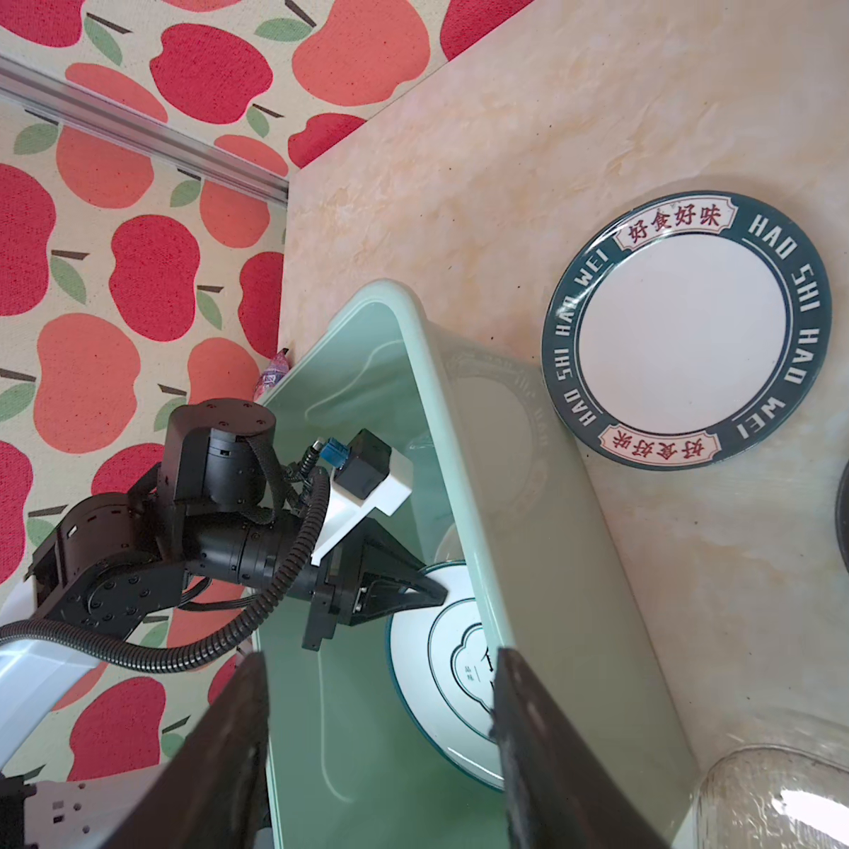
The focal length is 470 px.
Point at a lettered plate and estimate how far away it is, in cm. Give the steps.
Position in the image: (685, 334)
Endpoints: (628, 213), (746, 449)
Apparent size = √((746 - 628)² + (449 - 213)²) = 264 px
Physical size ≈ 18.4 cm
Depth = focal length × physical size / apparent size = 470 × 18.4 / 264 = 32.8 cm
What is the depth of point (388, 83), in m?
0.610
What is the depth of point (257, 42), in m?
0.567
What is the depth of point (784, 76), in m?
0.306
